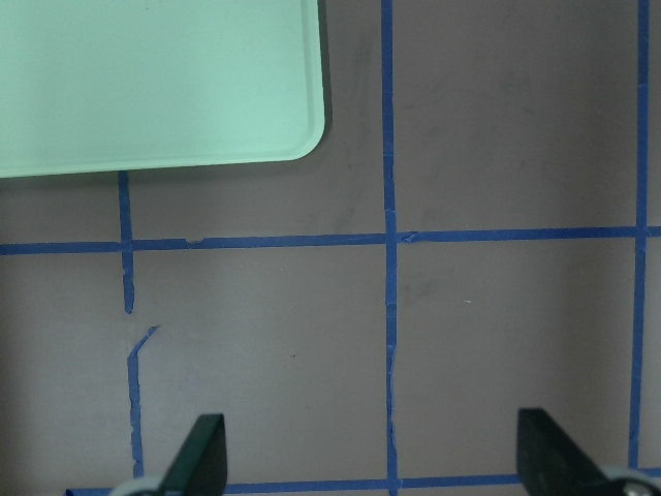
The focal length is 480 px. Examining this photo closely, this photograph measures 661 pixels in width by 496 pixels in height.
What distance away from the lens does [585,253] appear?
453 millimetres

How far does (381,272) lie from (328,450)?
18.0 cm

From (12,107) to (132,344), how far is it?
0.240 metres

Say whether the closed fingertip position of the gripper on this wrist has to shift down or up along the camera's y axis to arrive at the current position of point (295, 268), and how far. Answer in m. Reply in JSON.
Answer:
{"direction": "up", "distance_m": 0.041}

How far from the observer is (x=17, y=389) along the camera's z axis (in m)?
0.452

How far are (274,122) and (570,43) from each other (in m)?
0.280

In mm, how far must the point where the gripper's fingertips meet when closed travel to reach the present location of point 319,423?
320

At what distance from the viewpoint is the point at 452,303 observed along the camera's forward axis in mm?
454

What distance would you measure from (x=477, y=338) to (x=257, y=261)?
221mm

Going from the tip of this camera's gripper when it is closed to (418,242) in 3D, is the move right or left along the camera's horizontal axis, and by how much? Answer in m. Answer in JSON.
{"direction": "right", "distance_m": 0.069}

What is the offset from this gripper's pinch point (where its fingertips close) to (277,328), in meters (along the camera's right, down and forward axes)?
(-0.064, 0.016, 0.292)

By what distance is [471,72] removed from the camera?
1.435ft

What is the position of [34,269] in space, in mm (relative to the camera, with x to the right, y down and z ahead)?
(-276, 18, 444)

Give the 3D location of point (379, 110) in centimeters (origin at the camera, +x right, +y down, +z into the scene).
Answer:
(4.4, -12.8, 43.8)

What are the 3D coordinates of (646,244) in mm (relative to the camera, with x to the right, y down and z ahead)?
(298, -5, 453)

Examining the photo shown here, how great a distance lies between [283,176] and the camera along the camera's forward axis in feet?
1.448

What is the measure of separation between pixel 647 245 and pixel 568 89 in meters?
0.166

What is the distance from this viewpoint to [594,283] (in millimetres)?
456

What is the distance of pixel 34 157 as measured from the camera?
17.03 inches

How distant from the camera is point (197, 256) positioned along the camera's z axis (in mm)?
446

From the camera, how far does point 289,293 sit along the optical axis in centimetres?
45.0

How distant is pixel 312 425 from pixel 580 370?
0.264 meters
